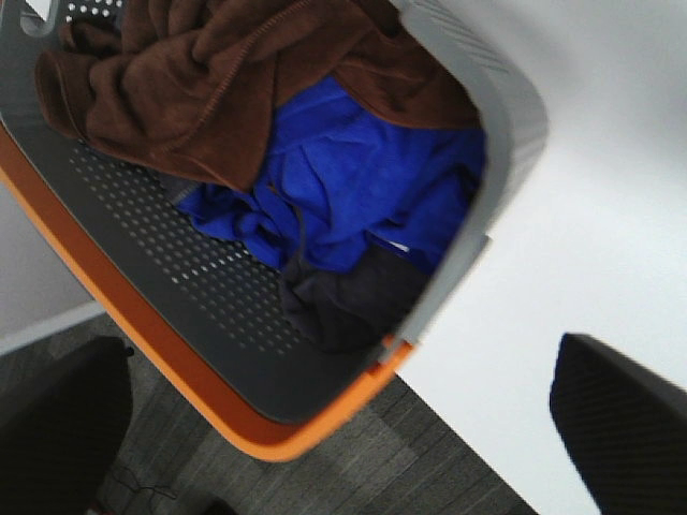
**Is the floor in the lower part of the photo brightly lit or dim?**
Dim

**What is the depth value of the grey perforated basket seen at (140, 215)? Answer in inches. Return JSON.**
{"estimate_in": 17.4}

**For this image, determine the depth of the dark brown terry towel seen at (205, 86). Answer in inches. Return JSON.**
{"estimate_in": 14.9}

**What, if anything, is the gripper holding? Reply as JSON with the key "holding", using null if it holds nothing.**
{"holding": null}

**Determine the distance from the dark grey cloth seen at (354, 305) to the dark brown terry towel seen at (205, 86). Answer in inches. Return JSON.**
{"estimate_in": 7.8}

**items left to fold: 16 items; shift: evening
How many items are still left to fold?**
16 items

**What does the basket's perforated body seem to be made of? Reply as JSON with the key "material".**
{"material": "plastic"}

